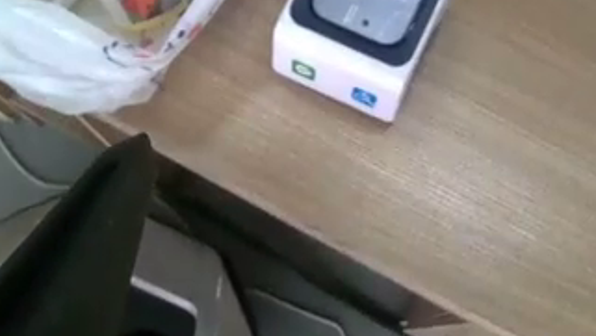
[request] If I'm looking through this camera, how far away is the point at (184, 123)? No need to be exact.
[reply] 44 cm
[request] how far away is the point at (481, 238) from the point at (489, 43)
No need to be exact.
[reply] 15 cm
[request] Distance of the point at (255, 99) from the lens? No need to be exact.
[reply] 44 cm
[request] please estimate depth for the point at (526, 329)
No need to be exact.
[reply] 40 cm
[request] How far do you reckon the point at (580, 147) is from the point at (255, 99)? No need to be exact.
[reply] 24 cm
[request] Could you estimate how far the point at (552, 286) is from the camera? No need to be exact.
[reply] 40 cm
[request] Need depth of the point at (580, 147) from the camera. No need to be exact.
[reply] 43 cm
[request] What's the camera depth reading for the point at (481, 238)? No need to be exact.
[reply] 41 cm
